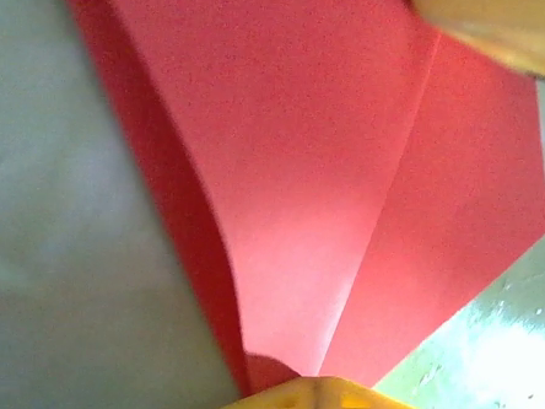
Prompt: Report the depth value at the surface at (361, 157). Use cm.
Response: 8.9 centimetres

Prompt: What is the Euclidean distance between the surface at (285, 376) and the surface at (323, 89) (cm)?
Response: 5.2 centimetres

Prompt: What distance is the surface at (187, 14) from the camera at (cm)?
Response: 6.6 centimetres

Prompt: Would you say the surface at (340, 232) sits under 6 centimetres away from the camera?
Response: no

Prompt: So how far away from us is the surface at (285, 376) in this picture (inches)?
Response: 3.5 inches

